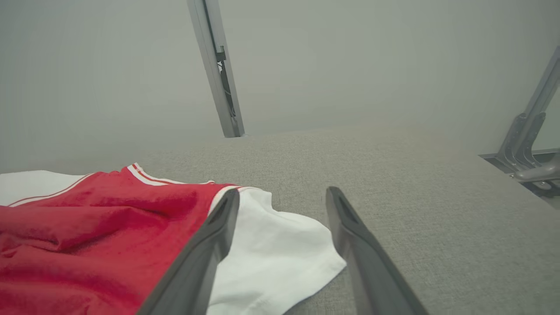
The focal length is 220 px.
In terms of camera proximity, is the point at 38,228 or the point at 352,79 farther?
the point at 352,79

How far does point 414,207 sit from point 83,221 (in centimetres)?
32.1

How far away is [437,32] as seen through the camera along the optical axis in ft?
1.780

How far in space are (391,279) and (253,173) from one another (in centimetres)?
24.1

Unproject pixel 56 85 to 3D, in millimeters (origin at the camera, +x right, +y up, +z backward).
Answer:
(-635, 259, -583)

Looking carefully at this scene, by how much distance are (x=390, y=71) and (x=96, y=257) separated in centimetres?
72.8

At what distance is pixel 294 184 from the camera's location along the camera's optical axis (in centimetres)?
26.3

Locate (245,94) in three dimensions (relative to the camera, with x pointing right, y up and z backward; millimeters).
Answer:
(-102, 240, -635)

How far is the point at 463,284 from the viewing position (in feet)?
0.503

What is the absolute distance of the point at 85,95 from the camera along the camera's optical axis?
1.985 feet

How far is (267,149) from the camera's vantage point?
35.1 centimetres

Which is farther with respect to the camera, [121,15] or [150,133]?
[150,133]

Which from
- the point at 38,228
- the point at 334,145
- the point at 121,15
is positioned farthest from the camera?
the point at 121,15

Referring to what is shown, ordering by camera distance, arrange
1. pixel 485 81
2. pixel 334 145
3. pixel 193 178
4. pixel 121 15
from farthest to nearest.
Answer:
pixel 485 81, pixel 121 15, pixel 334 145, pixel 193 178

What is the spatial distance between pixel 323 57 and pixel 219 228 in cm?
62.0

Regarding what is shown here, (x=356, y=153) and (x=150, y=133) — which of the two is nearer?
(x=356, y=153)

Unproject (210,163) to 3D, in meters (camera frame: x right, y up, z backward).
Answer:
(-0.106, 0.019, -0.325)

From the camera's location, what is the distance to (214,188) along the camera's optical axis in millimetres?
190

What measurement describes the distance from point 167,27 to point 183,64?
0.289 ft

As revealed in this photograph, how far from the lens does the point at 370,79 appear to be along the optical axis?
0.611 m

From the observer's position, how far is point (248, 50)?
0.570m

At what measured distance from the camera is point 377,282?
0.061m

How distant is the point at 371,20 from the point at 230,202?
2.120ft
